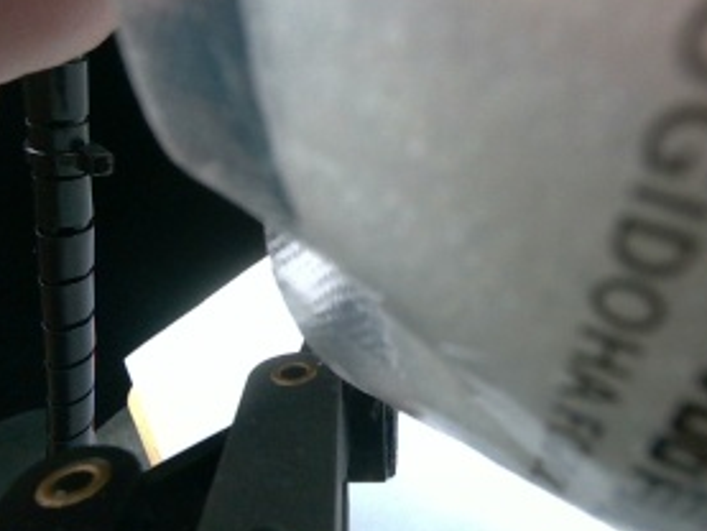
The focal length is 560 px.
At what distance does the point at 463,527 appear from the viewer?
22.8cm

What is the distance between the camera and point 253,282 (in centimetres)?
41.1

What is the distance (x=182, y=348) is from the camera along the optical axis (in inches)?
15.49

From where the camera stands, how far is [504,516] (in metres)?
0.222

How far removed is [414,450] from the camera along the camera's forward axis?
26.3 centimetres

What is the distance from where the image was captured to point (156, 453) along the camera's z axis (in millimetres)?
355

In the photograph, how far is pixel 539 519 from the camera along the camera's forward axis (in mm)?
215
